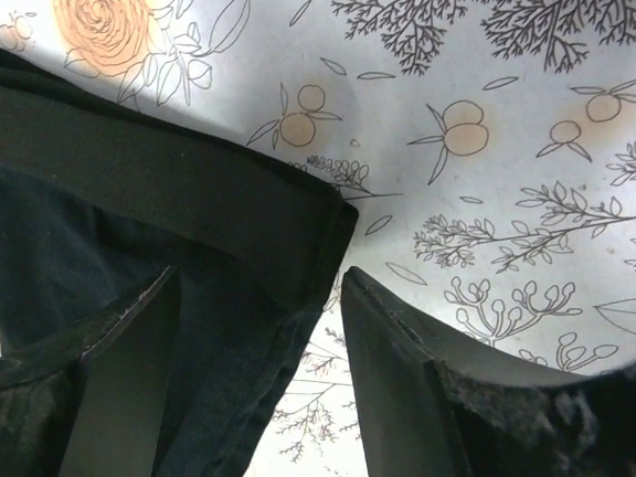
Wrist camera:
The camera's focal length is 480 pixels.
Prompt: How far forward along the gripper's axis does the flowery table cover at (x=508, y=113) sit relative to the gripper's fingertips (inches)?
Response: 0.6 inches.

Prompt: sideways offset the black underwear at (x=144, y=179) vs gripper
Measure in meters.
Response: 0.042 meters left.

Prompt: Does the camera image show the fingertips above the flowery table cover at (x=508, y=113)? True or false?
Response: False.

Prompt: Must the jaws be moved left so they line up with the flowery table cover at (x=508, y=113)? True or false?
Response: False.

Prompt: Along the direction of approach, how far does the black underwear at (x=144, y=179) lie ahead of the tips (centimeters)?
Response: 4.0 centimeters.

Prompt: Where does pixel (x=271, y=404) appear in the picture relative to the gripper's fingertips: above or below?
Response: Below.

